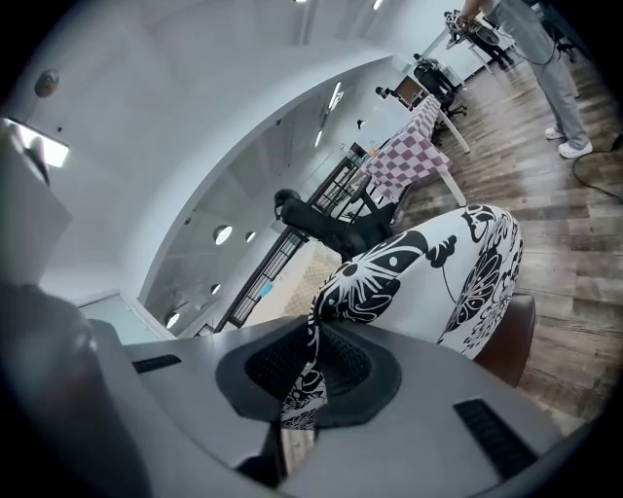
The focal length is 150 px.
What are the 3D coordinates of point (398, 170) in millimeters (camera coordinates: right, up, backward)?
(696, 606, -1023)

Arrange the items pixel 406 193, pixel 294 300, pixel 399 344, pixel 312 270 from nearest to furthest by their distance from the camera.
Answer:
pixel 399 344 < pixel 294 300 < pixel 312 270 < pixel 406 193

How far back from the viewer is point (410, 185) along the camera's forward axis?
185.9cm

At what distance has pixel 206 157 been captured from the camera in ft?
4.750

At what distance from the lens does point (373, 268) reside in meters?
0.097

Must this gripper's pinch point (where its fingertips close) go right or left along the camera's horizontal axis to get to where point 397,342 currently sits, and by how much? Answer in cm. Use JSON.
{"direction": "right", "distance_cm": 5.0}

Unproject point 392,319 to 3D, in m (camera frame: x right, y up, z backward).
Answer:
(0.058, -0.054, -0.093)

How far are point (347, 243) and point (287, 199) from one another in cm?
48.4

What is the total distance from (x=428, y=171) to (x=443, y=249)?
118.3cm

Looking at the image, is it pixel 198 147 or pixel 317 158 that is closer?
pixel 198 147

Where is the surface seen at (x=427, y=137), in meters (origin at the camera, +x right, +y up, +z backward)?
(0.757, 0.710, -0.691)

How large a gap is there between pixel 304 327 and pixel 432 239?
0.110 meters

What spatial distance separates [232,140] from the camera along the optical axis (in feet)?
4.922

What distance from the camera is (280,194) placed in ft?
2.975

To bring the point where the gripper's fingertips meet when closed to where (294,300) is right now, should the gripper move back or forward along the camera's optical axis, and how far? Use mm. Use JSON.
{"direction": "forward", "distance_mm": 475}

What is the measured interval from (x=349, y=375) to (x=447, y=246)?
4.14 inches

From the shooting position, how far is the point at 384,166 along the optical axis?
108.9cm

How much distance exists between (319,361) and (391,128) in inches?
56.79

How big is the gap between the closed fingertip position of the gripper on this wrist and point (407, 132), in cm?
118.1

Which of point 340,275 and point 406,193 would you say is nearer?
point 340,275

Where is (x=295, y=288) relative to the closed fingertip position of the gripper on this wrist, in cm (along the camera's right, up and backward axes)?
(-6.5, -12.9, -50.1)

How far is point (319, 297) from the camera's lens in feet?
0.336

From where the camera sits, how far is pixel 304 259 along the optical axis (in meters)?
0.834

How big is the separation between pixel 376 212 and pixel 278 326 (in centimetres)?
96.7

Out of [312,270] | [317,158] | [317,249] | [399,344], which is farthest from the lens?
[317,158]

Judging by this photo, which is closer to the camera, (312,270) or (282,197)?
(312,270)

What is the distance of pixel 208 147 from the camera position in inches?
56.86
